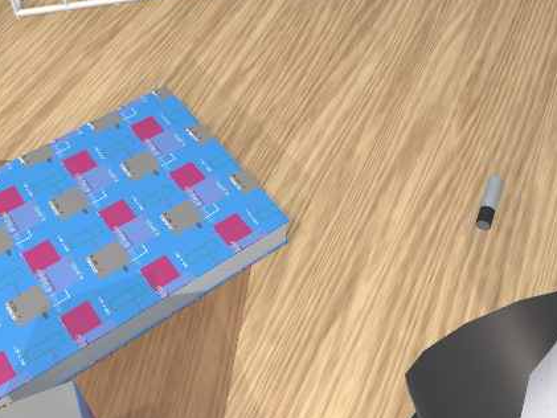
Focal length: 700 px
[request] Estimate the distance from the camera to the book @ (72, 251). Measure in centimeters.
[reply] Approx. 45.5cm
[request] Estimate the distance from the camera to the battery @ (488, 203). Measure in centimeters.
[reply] Approx. 50.4cm
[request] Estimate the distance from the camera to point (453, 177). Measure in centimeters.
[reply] Approx. 53.0cm
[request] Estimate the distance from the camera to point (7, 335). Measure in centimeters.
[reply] Approx. 41.9cm
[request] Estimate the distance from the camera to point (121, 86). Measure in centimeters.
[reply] Approx. 58.5cm
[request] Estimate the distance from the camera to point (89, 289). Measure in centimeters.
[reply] Approx. 43.9cm
